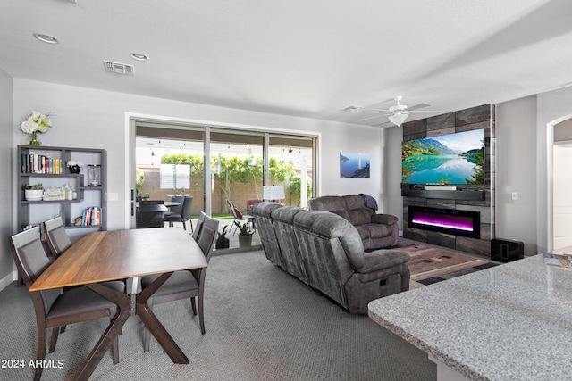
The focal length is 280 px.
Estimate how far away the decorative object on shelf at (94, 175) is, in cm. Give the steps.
Edges: (94, 164), (94, 187)
Real span ~ 33.3 cm
Apparent span = 187 - 164 = 23 px
Depth = focal length * real span / apparent span = 280 * 33.3 / 23 = 405.4 cm
